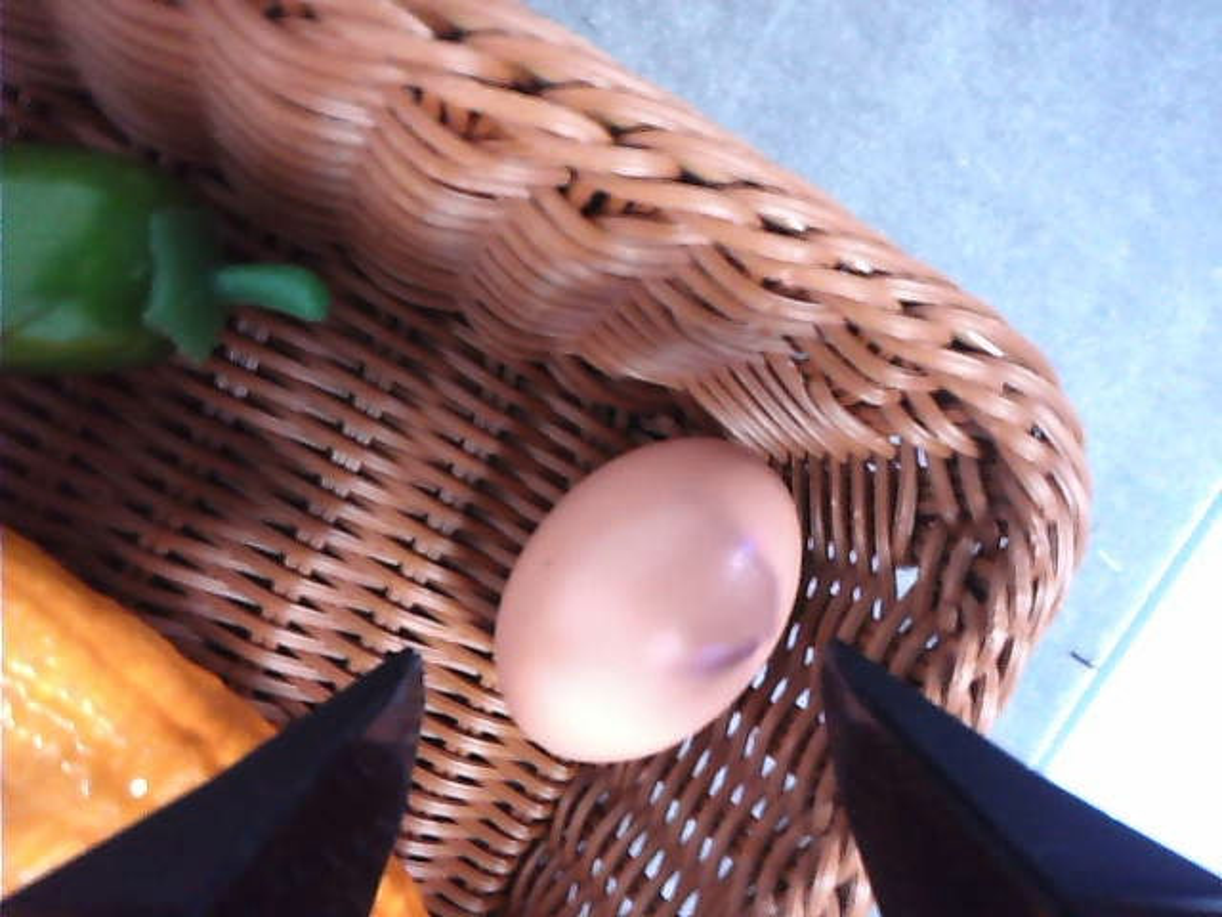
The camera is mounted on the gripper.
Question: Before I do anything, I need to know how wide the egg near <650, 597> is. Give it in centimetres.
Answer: 5.9 centimetres.

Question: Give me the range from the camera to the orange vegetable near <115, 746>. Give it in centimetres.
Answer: 12.3 centimetres.

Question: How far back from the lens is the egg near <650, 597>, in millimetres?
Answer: 134 millimetres.

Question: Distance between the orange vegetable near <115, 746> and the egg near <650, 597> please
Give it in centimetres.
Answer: 7.9 centimetres.

